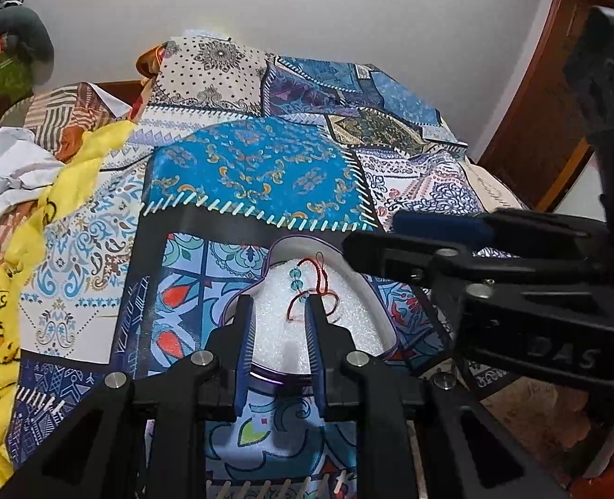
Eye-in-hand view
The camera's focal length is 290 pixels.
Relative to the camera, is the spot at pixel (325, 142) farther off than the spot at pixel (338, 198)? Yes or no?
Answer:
Yes.
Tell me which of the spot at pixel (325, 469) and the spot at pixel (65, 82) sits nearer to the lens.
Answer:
The spot at pixel (325, 469).
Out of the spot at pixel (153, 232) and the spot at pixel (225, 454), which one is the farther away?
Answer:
The spot at pixel (153, 232).
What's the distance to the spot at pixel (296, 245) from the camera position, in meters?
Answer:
Around 0.190 m.
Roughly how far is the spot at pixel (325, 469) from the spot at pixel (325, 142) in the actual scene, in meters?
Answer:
Around 0.368 m.
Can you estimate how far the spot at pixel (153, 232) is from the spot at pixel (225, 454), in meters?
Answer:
Around 0.163 m.
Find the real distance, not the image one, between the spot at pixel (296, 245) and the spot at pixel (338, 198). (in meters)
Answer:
Around 0.113 m.
